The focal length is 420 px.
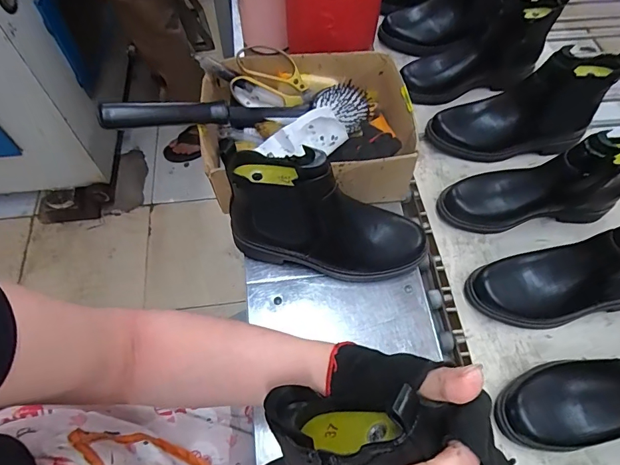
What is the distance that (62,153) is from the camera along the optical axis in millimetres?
1250

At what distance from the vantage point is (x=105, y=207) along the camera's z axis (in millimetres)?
1414

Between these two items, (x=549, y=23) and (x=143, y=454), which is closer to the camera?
(x=143, y=454)

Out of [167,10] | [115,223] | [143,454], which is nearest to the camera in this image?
[143,454]

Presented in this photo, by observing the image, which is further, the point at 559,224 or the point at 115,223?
the point at 115,223

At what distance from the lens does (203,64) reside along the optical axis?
56.6cm

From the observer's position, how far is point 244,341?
0.33 m

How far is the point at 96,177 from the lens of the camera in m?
1.34

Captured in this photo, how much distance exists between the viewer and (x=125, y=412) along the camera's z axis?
0.44 m

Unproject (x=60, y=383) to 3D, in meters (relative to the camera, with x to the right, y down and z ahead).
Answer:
(-0.157, 0.095, 0.265)

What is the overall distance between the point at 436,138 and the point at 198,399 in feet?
1.79

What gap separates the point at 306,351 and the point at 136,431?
0.729ft

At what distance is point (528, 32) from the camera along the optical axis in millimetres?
659

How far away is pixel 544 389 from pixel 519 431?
56 mm

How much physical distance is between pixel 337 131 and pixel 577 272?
0.34 metres

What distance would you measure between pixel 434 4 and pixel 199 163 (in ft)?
3.32

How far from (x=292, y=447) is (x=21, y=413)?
284mm

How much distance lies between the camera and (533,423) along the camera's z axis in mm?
458

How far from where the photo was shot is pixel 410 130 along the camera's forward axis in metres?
0.56

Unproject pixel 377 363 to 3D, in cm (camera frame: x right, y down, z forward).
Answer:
(4.6, 8.9, 28.4)

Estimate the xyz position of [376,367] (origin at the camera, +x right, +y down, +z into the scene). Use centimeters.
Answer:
(4.5, 9.1, 28.3)

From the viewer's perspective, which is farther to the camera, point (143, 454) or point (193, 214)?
point (193, 214)

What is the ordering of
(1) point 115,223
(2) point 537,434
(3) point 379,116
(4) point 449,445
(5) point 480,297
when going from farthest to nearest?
(1) point 115,223, (3) point 379,116, (5) point 480,297, (2) point 537,434, (4) point 449,445
